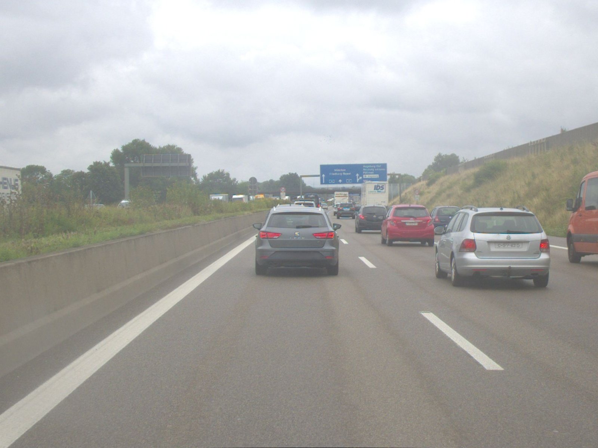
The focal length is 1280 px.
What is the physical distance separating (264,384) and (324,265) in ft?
46.0

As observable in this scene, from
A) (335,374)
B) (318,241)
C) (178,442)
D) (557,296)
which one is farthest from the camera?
(318,241)

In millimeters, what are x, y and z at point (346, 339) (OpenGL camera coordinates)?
(522, -1266, -14102)

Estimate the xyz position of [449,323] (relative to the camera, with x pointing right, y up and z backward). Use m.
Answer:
(1.91, -1.26, -16.20)

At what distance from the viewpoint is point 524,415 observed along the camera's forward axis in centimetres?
930

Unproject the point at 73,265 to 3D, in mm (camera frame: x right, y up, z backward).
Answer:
(-2555, -472, -14562)

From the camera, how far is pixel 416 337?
1458cm

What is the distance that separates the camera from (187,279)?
80.8 feet

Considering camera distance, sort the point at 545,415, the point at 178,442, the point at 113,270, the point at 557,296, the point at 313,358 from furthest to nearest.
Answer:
1. the point at 557,296
2. the point at 113,270
3. the point at 313,358
4. the point at 545,415
5. the point at 178,442

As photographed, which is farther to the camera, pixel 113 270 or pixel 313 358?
pixel 113 270

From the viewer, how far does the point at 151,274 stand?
21098mm

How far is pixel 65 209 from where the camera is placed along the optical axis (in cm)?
2426

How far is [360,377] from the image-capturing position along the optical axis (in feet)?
36.7

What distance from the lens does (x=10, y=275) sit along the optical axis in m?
11.5

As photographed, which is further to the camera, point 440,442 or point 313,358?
point 313,358

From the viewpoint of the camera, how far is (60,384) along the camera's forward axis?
1062 centimetres

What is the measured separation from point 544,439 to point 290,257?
16.2m

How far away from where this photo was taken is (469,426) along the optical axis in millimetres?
8771

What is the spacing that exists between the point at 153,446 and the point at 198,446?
11.0 inches

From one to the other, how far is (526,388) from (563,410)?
3.56 ft

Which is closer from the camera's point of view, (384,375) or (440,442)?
(440,442)

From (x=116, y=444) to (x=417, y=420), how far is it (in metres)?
2.18

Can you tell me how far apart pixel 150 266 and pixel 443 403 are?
39.2 feet
